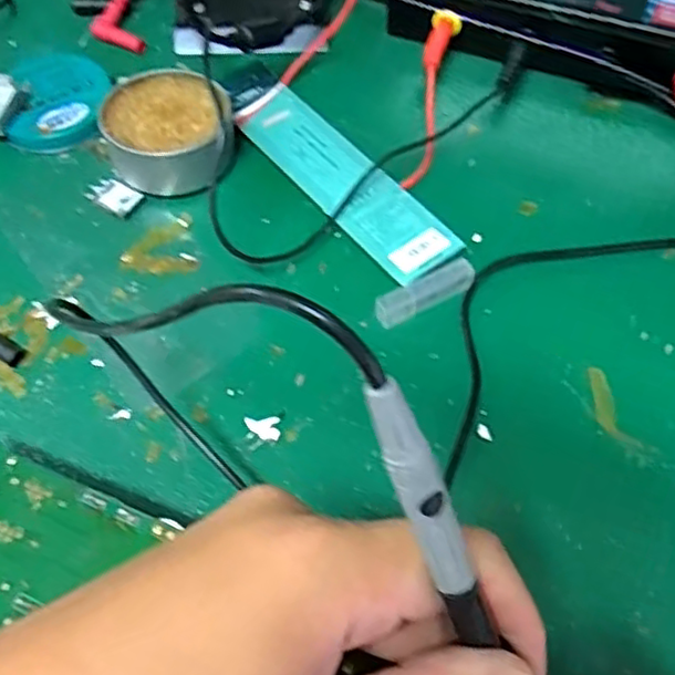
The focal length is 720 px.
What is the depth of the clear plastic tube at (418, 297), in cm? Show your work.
Endpoints: (375, 317), (473, 268)
Physical size ≈ 5.0 cm
Size in the image = √((473 − 375)² + (317 − 268)²) = 110 px
Depth = focal length × physical size / size in the image = 720 × 5.0 / 110 = 32.7 cm
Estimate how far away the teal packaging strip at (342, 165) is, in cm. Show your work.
Endpoints: (234, 73), (435, 268)
Physical size ≈ 14.2 cm
Size in the image = √((435 − 234)² + (268 − 73)²) = 280 px
Depth = focal length × physical size / size in the image = 720 × 14.2 / 280 = 36.5 cm
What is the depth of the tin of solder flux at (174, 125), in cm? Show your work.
Endpoints: (98, 129), (233, 129)
Physical size ≈ 6.9 cm
Size in the image = 233 − 98 = 135 px
Depth = focal length × physical size / size in the image = 720 × 6.9 / 135 = 36.8 cm
